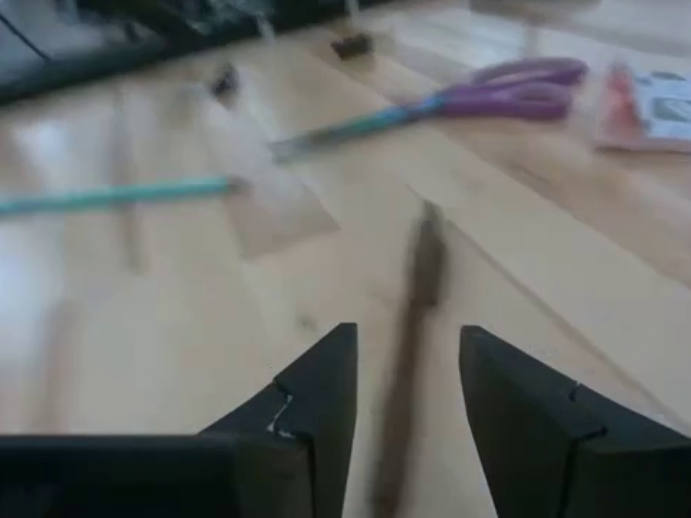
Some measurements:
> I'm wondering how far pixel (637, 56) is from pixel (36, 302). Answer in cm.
39.5 centimeters
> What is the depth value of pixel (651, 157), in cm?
22.0 centimeters
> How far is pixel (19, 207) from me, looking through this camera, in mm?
302 millimeters
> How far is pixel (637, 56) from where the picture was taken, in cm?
31.7 centimeters
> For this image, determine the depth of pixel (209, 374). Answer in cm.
16.8 centimeters
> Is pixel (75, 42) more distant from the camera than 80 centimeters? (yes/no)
no
